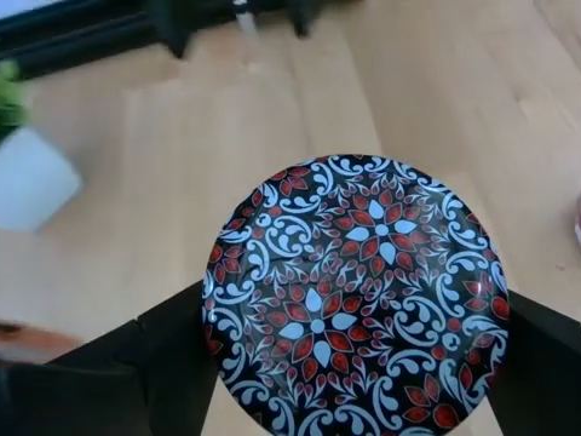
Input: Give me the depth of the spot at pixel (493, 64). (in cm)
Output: 27.2
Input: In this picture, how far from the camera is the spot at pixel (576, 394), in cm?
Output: 6.2
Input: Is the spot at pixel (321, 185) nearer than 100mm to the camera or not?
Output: yes
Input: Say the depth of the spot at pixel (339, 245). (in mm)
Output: 80
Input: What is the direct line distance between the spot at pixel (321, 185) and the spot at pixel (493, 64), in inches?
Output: 9.9
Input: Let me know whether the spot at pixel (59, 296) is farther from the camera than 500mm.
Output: no
